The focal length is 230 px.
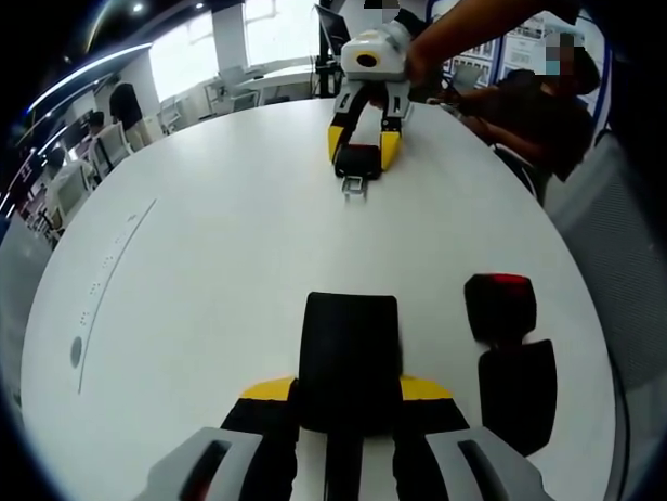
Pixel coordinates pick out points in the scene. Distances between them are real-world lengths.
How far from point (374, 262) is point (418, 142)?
251 mm

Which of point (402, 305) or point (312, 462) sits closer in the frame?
point (312, 462)

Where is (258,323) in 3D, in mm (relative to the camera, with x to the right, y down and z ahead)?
(-52, 49, 145)

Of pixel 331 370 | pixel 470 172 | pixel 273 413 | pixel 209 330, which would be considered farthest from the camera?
pixel 470 172

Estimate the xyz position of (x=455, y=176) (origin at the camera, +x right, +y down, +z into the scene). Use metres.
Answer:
(0.152, -0.096, 0.250)

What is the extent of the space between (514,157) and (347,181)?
694mm

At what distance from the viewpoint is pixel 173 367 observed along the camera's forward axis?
0.122m

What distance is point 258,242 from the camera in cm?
19.2

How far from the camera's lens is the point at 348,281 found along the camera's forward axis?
0.533 ft

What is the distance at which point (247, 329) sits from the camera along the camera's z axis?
142 millimetres

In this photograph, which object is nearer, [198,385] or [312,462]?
[312,462]

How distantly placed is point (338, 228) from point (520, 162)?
0.750m

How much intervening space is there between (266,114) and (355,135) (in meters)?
0.281

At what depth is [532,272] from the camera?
15.4cm

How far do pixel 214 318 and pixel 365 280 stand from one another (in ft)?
0.378

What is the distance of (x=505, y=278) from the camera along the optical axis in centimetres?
12.2

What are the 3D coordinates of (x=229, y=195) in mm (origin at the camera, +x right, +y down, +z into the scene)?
(-123, -66, 246)

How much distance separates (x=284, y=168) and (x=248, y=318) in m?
0.195

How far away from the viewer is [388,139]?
0.766ft

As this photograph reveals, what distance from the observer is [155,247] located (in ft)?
0.666

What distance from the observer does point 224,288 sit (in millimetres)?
164

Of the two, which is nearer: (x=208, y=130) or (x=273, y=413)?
(x=273, y=413)

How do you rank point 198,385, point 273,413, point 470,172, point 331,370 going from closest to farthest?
point 273,413 < point 331,370 < point 198,385 < point 470,172
